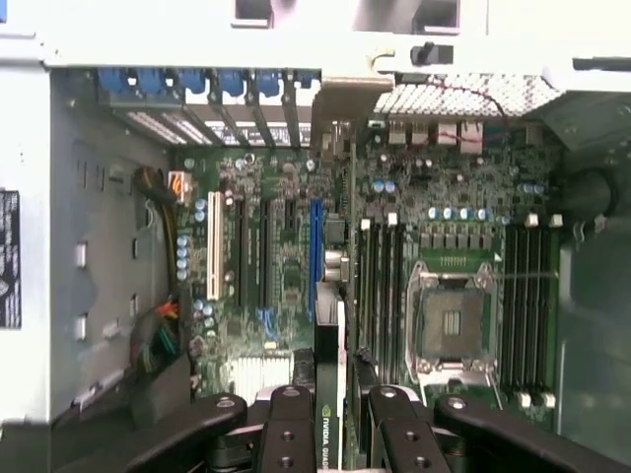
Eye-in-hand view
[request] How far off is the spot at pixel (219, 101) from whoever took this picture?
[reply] Its depth is about 21.3 centimetres.
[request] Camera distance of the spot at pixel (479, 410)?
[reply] I'd estimate 9.6 centimetres.
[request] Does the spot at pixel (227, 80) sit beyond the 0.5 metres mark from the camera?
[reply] no
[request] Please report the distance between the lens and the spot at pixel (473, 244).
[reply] Close to 32.1 centimetres.
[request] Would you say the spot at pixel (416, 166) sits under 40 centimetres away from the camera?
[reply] yes
